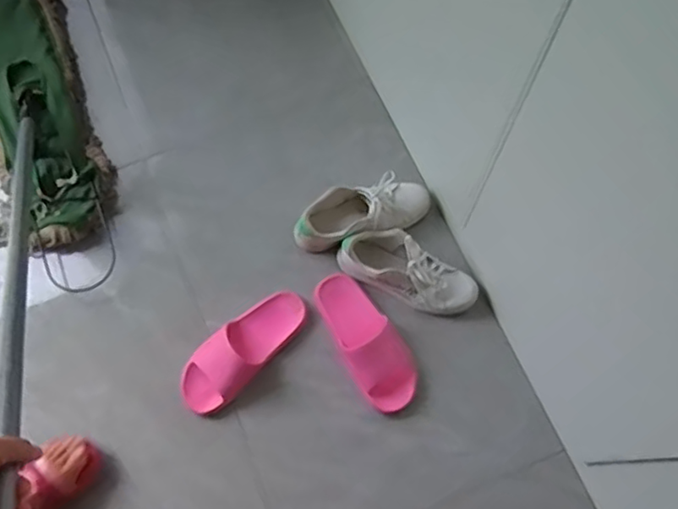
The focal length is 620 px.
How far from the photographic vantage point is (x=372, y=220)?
108.2 centimetres

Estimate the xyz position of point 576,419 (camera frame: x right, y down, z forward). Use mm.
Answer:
(391, 271, 1020)

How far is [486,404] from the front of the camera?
104.9 centimetres

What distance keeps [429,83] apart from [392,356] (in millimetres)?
526

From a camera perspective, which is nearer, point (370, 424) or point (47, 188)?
point (370, 424)

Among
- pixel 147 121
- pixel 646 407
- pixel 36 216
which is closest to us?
pixel 646 407

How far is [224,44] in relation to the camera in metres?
1.347

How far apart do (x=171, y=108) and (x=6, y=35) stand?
1.123 feet

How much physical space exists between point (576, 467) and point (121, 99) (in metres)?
1.106

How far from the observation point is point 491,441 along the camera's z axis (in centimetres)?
103.2

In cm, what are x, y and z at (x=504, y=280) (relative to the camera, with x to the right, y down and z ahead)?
(29.3, 4.6, 110.1)

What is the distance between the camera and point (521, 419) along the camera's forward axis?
3.412 ft

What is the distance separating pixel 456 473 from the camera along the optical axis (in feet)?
3.352

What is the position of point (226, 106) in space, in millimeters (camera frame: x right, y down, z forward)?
(-233, -305, 1282)

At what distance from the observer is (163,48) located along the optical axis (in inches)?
52.74

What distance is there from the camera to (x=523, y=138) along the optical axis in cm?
106.2

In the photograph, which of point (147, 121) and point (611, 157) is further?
point (147, 121)

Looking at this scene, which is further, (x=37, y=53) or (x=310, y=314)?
(x=37, y=53)

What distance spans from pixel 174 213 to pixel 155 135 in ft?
0.602

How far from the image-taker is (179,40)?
1347 millimetres

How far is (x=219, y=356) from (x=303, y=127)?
491 millimetres

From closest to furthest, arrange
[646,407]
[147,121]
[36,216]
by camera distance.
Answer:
1. [646,407]
2. [36,216]
3. [147,121]

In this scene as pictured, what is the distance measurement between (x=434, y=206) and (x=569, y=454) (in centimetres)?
48.0
